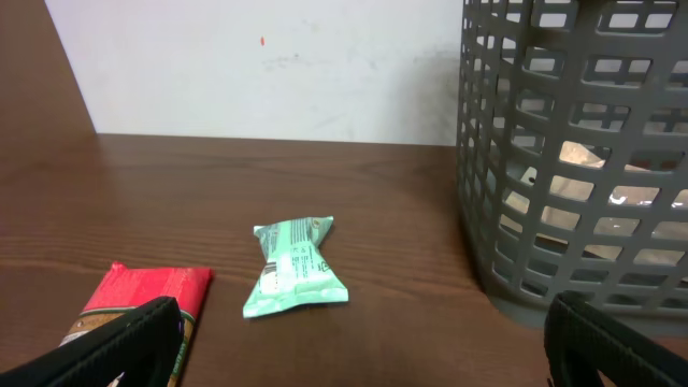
**What depth does the camera see the surface at (449, 337) at (centimeters)? Format: JSON**
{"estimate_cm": 28.7}

**Along the camera's optical axis, how much farther is the surface at (166, 89) than the surface at (49, 209) (centimeters)? Format: JSON**
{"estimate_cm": 17.4}

**Quick one: depth of the surface at (60, 69) (centimeters)? Format: JSON**
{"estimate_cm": 61.1}

**I'd like to know which is nearer the camera: the surface at (275, 326) or the surface at (447, 112). Format: JSON**
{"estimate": "surface at (275, 326)"}

**How far away from the viewer does the surface at (460, 247) sit (centimeters)? Format: JSON**
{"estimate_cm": 38.5}

